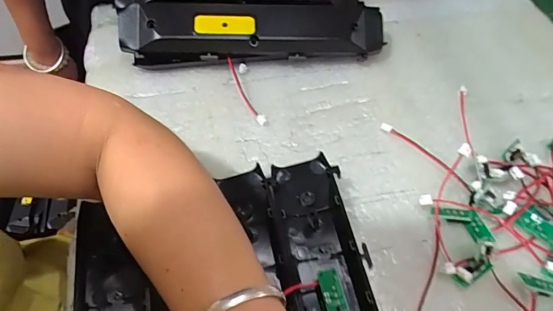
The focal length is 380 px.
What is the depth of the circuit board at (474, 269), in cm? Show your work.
Edge pixels: (454, 280), (485, 258)
Actual size ≈ 2.9 cm
Size in pixels = √((485 − 454)² + (280 − 258)²) = 38 px
Depth = focal length × actual size / size in pixels = 380 × 2.9 / 38 = 29.0 cm
